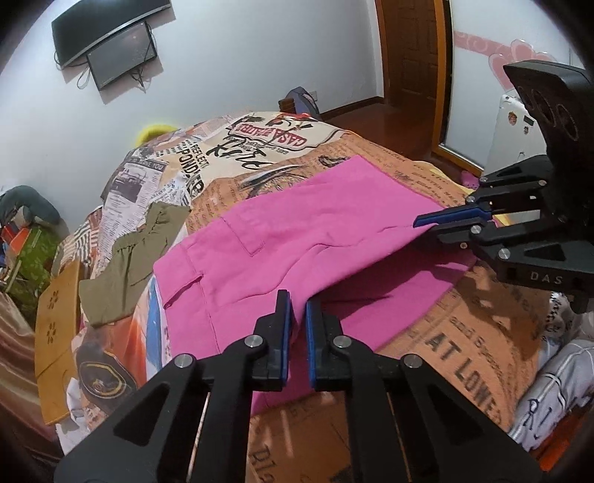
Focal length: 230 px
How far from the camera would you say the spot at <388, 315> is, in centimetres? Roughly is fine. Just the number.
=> 14
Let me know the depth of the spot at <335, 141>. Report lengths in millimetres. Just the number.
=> 455
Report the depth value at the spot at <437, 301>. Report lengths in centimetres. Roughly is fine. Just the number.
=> 14
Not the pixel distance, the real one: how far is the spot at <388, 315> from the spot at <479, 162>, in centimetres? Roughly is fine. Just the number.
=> 143
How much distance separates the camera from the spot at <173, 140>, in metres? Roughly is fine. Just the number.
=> 0.62
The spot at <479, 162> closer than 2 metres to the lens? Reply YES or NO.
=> YES.
